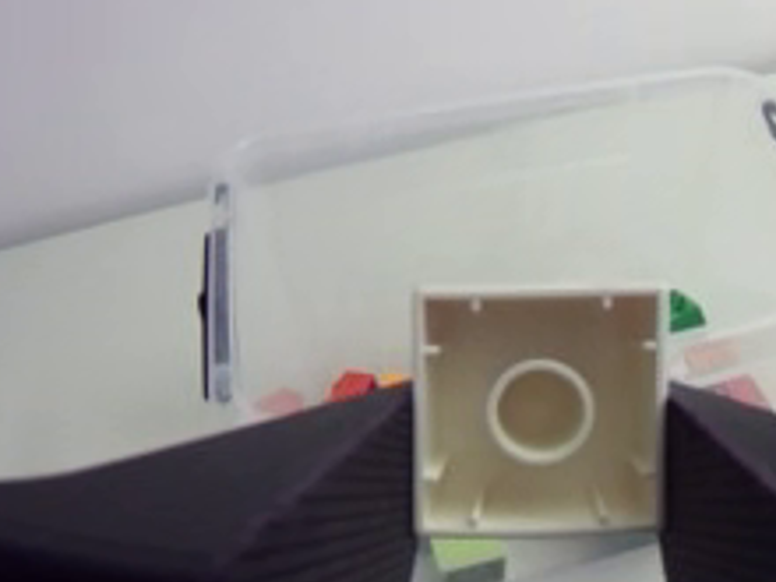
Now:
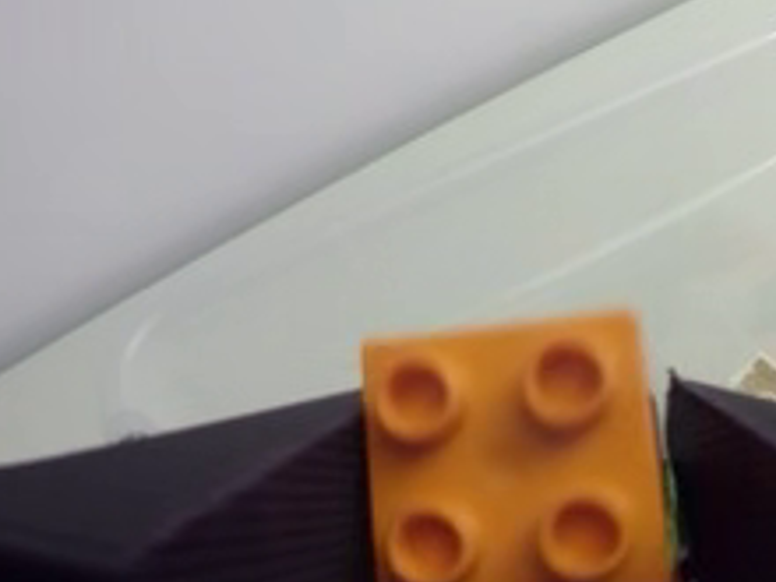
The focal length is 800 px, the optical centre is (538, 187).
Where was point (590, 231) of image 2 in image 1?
[493, 166]
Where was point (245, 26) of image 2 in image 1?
[324, 33]
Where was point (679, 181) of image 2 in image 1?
[550, 154]
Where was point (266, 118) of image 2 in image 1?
[322, 102]
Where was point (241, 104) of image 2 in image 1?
[307, 87]
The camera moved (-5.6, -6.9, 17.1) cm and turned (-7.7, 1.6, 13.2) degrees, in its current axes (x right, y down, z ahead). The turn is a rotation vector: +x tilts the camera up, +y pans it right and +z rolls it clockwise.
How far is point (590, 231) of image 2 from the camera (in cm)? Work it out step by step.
Match in image 1: (493, 166)
Lens distortion: small
Corrected for the turn = (493, 166) rotated by (7.7, -1.6, -13.2) degrees = (454, 72)
Disparity in y = 72 − 231 = -159 px
Pixels from centre = 72 − 187 = -115 px
Depth = (focal length × move down − pixels from centre × move ahead) / disparity = (800 × (-6.9) − (-115) × 17.1) / (-159) = (-5520 − (-1966.5)) / (-159) = -3553.5 / (-159) = 22.3 cm
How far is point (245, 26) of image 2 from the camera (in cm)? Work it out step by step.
Match in image 1: (324, 33)
Lens distortion: too large to triangulate
Estimated depth ≈ 42.0 cm
